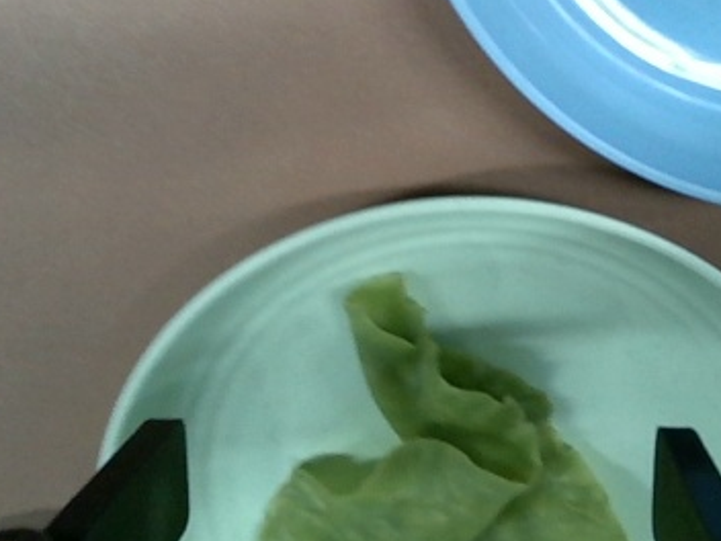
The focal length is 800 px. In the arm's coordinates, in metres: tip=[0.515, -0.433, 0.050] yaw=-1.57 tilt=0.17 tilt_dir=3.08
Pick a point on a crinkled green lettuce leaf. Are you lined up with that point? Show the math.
Crinkled green lettuce leaf: at (455, 505)
Going straight down, the gripper lands at: (433, 361)
Error right in the image: about 0.005 m
Error up in the image: about -0.041 m
Image right, in the arm's axes = (cos(yaw), sin(yaw)) = (cos(-1.57), sin(-1.57)) = (0.001, -1.000)
Image up, in the arm's axes = (-sin(yaw), cos(yaw)) = (1.000, 0.001)
Move = error right * image right + error up * image up = 0.005 * (0.001, -1.000) + (-0.041) * (1.000, 0.001) = (-0.041, -0.005) m
New position = tip + move = (0.515, -0.433) + (-0.041, -0.005) = (0.474, -0.438) m
Distance to move = sqrt((-0.041)^2 + (-0.005)^2) = 0.041 m
Lined up (within 0.02 m)? 0.041 >= 0.02, so no
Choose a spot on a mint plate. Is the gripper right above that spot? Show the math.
Mint plate: at (670, 320)
Going straight down, the gripper lands at: (433, 361)
Error right in the image: about 0.061 m
Error up in the image: about 0.012 m
Image right, in the arm's axes = (cos(yaw), sin(yaw)) = (cos(-1.57), sin(-1.57)) = (0.001, -1.000)
Image up, in the arm's axes = (-sin(yaw), cos(yaw)) = (1.000, 0.001)
Move = error right * image right + error up * image up = 0.061 * (0.001, -1.000) + 0.012 * (1.000, 0.001) = (0.012, -0.061) m
New position = tip + move = (0.515, -0.433) + (0.012, -0.061) = (0.527, -0.494) m
Distance to move = sqrt(0.012^2 + (-0.061)^2) = 0.062 m
Lined up (within 0.02 m)? 0.062 >= 0.02, so no
